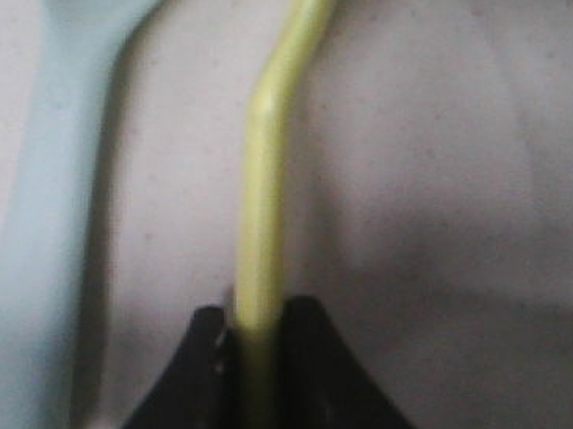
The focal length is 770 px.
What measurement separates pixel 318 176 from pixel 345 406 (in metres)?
0.04

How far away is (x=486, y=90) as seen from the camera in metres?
0.12

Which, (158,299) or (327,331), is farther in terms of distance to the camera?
(158,299)

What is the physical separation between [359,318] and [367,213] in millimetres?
17

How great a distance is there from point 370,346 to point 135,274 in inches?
1.53

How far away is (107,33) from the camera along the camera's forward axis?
11.3cm

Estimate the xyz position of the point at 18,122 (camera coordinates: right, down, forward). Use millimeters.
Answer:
(-44, -15, 125)

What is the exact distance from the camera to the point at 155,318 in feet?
0.41

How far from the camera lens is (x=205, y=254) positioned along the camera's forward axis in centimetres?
12.4

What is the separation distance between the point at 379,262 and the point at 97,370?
4.8 centimetres

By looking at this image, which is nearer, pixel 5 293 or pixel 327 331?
pixel 327 331

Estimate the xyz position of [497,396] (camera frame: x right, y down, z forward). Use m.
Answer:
(0.032, 0.028, 0.123)

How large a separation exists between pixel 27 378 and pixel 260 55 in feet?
0.20

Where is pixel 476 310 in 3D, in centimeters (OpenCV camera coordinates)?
(2.9, 1.5, 12.1)

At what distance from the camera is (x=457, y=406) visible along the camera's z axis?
0.12m

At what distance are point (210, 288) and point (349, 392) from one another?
0.137 feet

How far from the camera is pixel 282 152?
0.371ft

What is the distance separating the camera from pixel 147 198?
0.403 ft

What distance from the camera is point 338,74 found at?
0.390 feet

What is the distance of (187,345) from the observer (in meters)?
0.10
